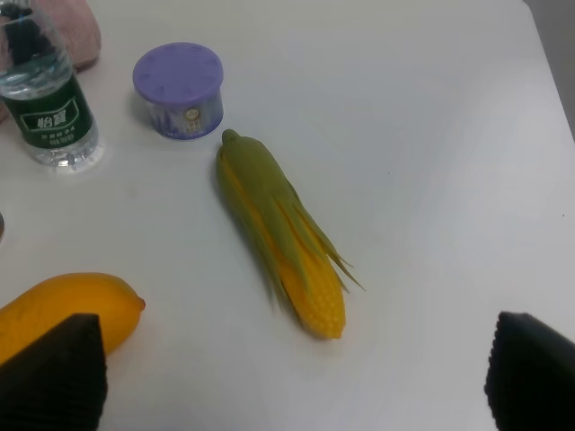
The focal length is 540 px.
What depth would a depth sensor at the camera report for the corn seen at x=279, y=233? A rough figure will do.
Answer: 40 cm.
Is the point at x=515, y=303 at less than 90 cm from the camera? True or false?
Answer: True.
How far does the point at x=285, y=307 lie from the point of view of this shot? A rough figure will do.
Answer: I'd say 40 cm.
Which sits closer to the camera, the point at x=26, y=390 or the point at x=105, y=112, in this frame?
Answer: That would be the point at x=26, y=390.
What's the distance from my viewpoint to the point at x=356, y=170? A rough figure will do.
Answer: I'd say 49 cm.
